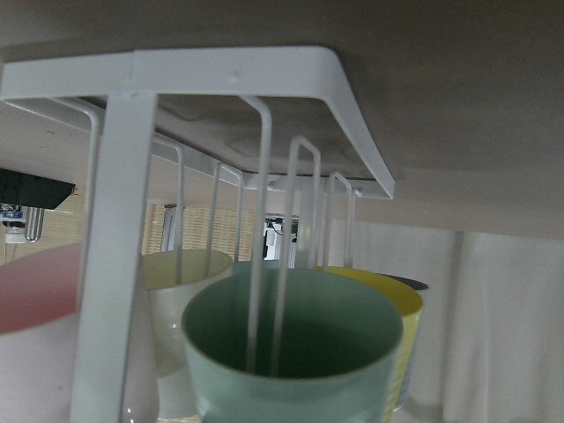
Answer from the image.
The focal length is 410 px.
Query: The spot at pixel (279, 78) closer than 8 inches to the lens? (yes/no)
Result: Yes
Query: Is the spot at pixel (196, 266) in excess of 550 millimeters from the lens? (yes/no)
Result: No
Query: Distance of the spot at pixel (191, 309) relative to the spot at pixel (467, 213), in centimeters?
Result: The distance is about 41.0 centimeters.
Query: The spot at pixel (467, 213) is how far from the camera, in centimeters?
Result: Maybe 48.5 centimeters.
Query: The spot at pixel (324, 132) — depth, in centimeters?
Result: I'd estimate 20.2 centimeters.
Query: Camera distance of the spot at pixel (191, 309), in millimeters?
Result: That's 168 millimeters.
